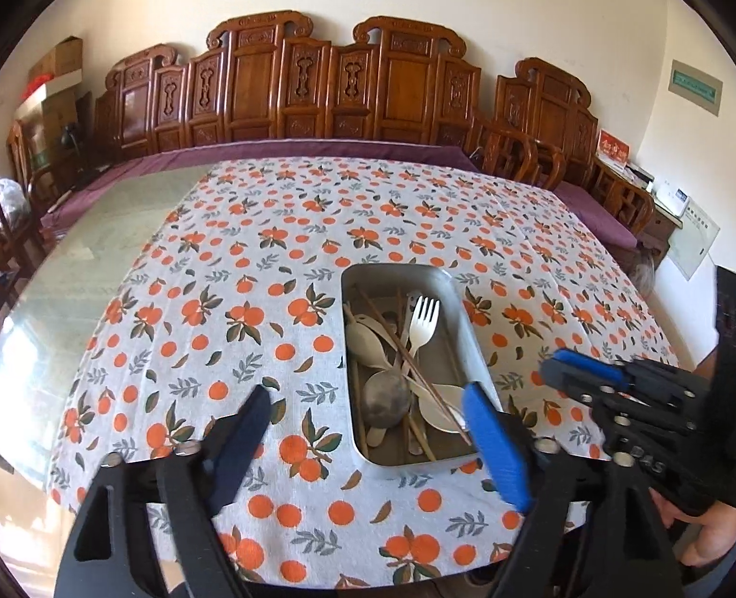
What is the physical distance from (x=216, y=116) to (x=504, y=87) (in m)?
1.403

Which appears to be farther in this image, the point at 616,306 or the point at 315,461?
the point at 616,306

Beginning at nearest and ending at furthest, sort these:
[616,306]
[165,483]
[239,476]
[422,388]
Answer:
[165,483] < [239,476] < [422,388] < [616,306]

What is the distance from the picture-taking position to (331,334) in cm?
31.3

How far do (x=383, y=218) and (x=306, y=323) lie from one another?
255mm

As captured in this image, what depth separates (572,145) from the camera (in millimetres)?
1189

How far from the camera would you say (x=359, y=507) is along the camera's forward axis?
19.4 centimetres

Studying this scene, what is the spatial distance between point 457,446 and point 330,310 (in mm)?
200

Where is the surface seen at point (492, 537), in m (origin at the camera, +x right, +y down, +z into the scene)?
(0.108, 0.203, 0.173)

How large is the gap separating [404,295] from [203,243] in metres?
0.318

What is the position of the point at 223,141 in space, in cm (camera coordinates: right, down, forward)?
(-68.9, -76.3, 114.8)

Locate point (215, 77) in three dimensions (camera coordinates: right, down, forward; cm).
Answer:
(-71.8, -106.1, 96.1)

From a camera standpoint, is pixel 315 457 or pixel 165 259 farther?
pixel 165 259

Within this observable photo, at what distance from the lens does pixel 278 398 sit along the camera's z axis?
25.4 cm

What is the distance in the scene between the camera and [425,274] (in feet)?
1.074

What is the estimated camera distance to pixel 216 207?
0.485 metres

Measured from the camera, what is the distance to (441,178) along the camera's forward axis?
659mm

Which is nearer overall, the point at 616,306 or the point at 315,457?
the point at 315,457

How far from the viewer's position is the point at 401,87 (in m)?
1.081

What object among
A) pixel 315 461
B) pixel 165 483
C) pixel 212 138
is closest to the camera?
pixel 165 483

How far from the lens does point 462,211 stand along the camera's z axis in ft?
1.797

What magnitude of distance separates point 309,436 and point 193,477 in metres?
0.187

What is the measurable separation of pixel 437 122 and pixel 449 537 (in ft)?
4.752
